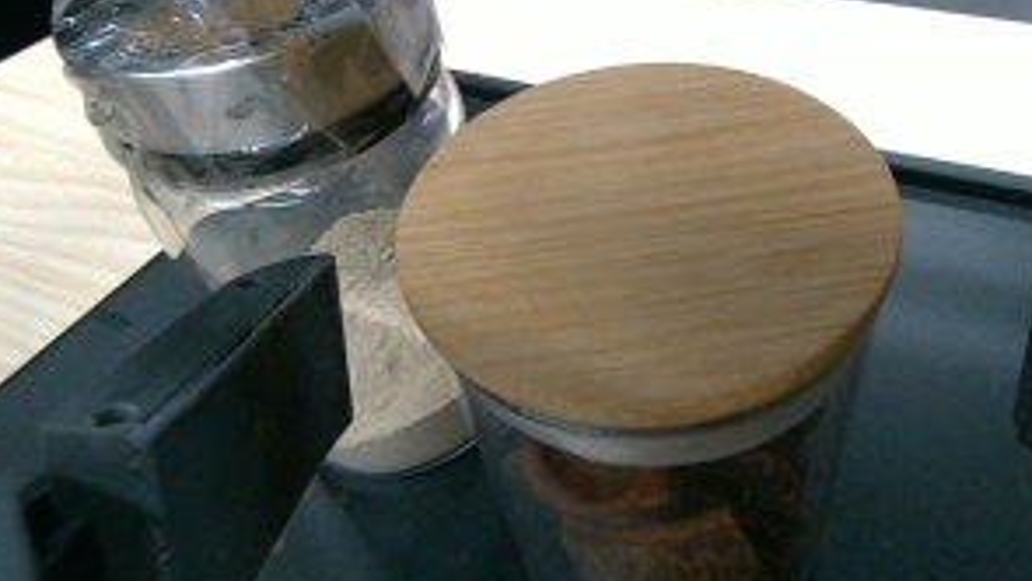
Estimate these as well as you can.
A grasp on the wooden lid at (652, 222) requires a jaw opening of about 6.4cm.
